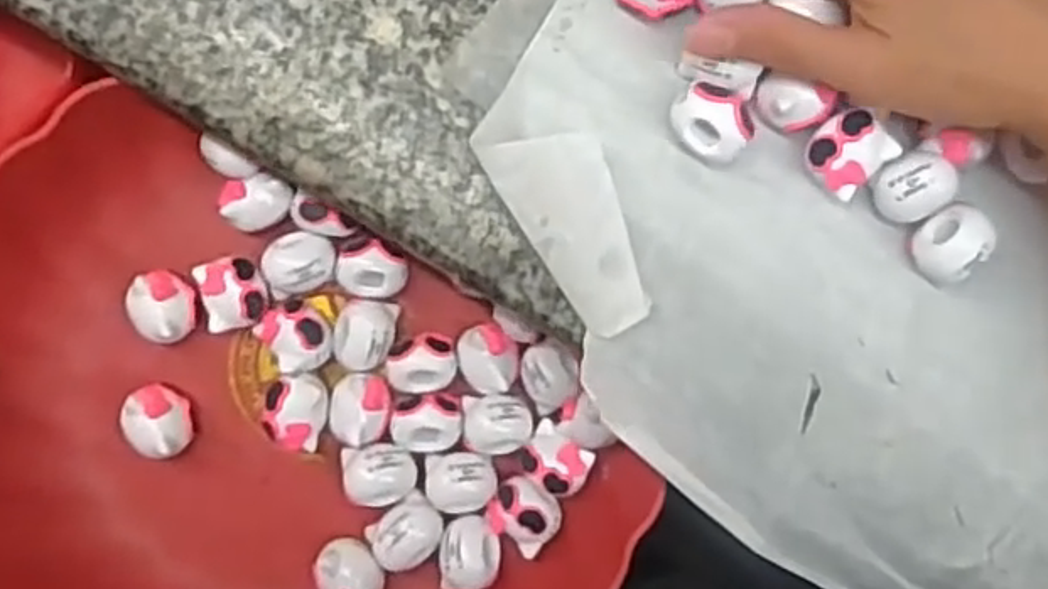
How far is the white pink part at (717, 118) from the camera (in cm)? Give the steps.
Edges: (670, 123), (753, 123)
Actual span ≈ 2.5 cm
Span in the image = 753 − 670 = 83 px
Focal length ≈ 1010 px
Depth = focal length × actual span / span in the image = 1010 × 2.5 / 83 = 30.4 cm
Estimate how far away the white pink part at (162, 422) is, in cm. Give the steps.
Edges: (157, 383), (157, 461)
Actual span ≈ 2.8 cm
Span in the image = 461 − 383 = 78 px
Depth = focal length × actual span / span in the image = 1010 × 2.8 / 78 = 36.3 cm
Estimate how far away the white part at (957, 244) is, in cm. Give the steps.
Edges: (919, 274), (984, 213)
Actual span ≈ 2.8 cm
Span in the image = √((984 − 919)² + (274 − 213)²) = 89 px
Depth = focal length × actual span / span in the image = 1010 × 2.8 / 89 = 31.8 cm
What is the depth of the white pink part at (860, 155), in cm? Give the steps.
Edges: (817, 182), (887, 118)
Actual span ≈ 3.0 cm
Span in the image = √((887 − 817)² + (182 − 118)²) = 95 px
Depth = focal length × actual span / span in the image = 1010 × 3.0 / 95 = 31.9 cm
